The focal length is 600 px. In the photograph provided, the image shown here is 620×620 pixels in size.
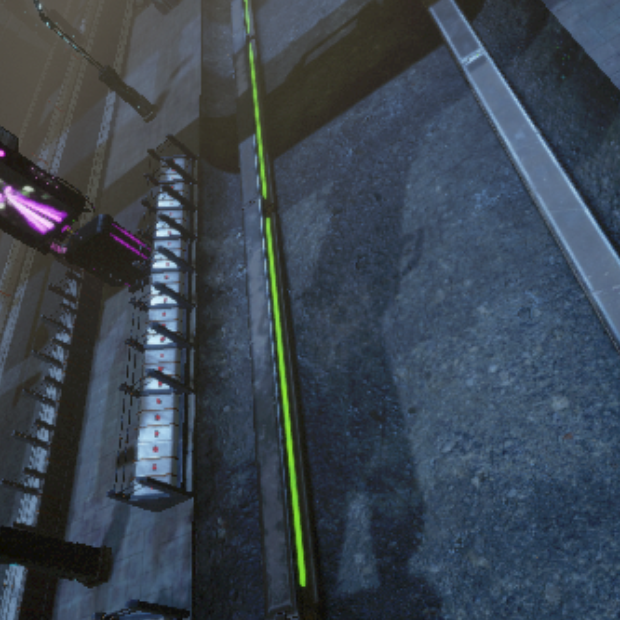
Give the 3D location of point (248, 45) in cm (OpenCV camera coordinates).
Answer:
(-228, -990, 2129)

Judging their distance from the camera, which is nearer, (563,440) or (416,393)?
(563,440)

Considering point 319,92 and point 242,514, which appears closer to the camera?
point 242,514

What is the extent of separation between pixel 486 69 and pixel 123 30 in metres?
24.7

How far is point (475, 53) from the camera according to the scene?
44.0 feet

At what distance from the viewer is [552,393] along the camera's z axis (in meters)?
9.77

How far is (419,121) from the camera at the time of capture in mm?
14599

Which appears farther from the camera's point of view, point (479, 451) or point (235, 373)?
point (235, 373)

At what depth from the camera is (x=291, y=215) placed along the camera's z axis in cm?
1599

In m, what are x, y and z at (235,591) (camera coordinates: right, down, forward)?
(-1.35, 4.98, 11.14)

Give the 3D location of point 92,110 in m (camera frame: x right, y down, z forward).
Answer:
(-10.41, -9.59, 27.31)

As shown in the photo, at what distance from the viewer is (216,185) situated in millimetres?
17959

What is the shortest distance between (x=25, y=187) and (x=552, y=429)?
483 inches

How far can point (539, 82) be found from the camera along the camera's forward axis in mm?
12588

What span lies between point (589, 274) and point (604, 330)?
0.95m

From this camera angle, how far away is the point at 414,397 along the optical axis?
1123cm

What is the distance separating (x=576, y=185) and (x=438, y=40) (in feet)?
24.6

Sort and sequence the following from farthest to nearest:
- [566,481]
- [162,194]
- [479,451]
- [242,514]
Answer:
1. [162,194]
2. [242,514]
3. [479,451]
4. [566,481]

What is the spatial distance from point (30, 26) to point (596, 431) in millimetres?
43008

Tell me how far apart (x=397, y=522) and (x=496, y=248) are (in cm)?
533

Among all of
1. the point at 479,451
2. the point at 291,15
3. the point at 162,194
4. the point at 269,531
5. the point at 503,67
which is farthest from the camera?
the point at 291,15

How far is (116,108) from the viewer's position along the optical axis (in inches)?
998

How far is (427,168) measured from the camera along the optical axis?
13.7m
